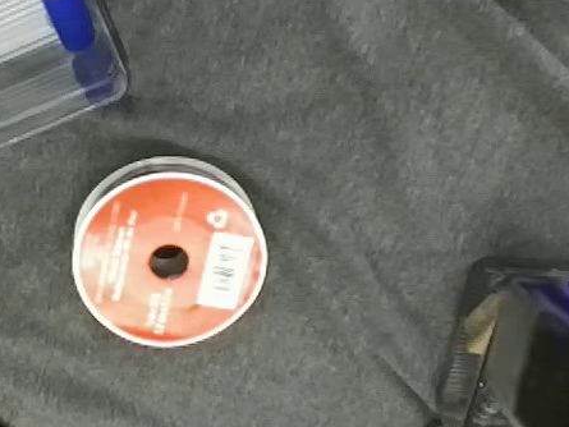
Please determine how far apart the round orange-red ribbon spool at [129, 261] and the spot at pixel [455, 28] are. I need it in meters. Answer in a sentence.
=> I get 0.201 meters.
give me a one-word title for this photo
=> spool
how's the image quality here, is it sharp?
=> no, it's a bit blurry and the small printed text can't really be read.
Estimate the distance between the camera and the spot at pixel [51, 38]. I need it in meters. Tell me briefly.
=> Maybe 0.444 meters.
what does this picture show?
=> a round orange-red spool with a white barcode sticker lies on dark grey fabric, with a clear plastic container at the top left and a dark object at the bottom right.
